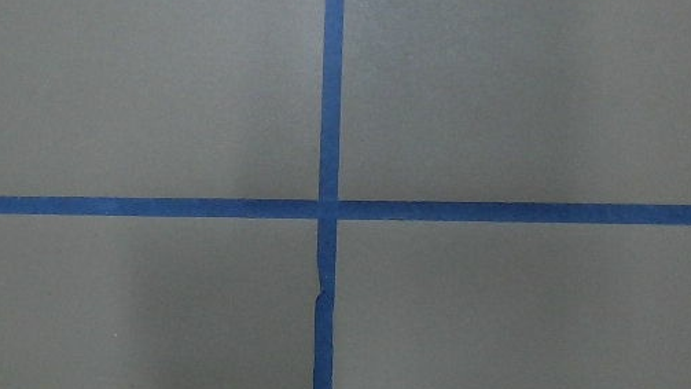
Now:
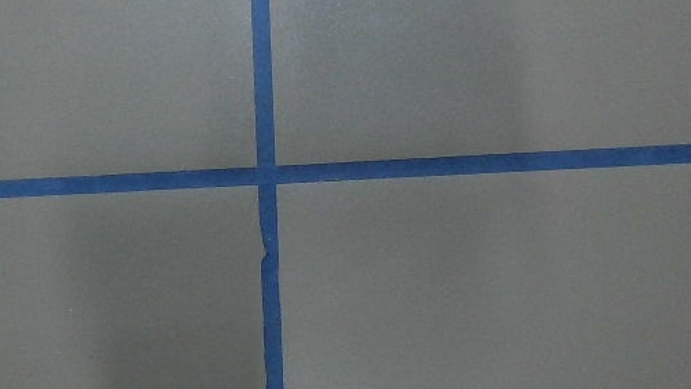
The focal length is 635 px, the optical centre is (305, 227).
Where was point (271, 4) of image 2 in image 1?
[344, 33]
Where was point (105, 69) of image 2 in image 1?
[169, 90]
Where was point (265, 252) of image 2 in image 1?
[321, 290]
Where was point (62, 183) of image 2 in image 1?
[117, 204]
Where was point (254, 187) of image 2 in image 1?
[314, 221]
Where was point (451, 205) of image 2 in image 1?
[523, 255]
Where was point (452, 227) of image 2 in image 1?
[523, 278]
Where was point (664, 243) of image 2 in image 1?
out of view
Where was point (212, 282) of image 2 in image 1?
[263, 317]
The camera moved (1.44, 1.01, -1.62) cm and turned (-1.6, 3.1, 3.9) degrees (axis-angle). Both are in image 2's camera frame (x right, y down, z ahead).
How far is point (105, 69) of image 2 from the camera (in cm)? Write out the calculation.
Same point in image 1: (169, 90)
Lens distortion: small
Corrected for the turn = (169, 90) rotated by (1.6, -3.1, -3.9) degrees = (122, 80)
Disparity in x = 122 - 105 = 17 px
Pixels from centre = 122 - 305 = -183 px
Depth = (focal length · move right - pixels from centre · move ahead) / disparity = (635 · 1.44 - (-183) · (-1.62)) / 17 = (914.4 - 296.46) / 17 = 617.94 / 17 = 36.3 cm
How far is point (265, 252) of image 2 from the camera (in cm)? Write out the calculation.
Same point in image 1: (321, 290)
Lens distortion: small
Corrected for the turn = (321, 290) rotated by (1.6, -3.1, -3.9) degrees = (290, 272)
Disparity in x = 290 - 265 = 25 px
Pixels from centre = 290 - 305 = -15 px
Depth = (focal length · move right - pixels from centre · move ahead) / disparity = (635 · 1.44 - (-15) · (-1.62)) / 25 = (914.4 - 24.3) / 25 = 890.1 / 25 = 35.6 cm
